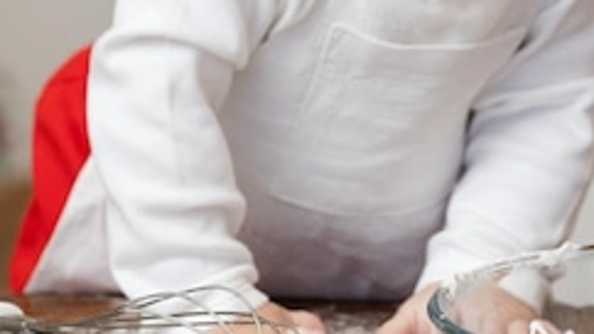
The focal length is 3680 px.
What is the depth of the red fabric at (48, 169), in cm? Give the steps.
Edge pixels: (66, 60), (28, 288)
Physical size ≈ 14.4 cm
Size in the image = √((66 - 28)² + (288 - 60)²) = 231 px
Distance from the camera = focal length × physical size / size in the image = 3680 × 14.4 / 231 = 229.4 cm
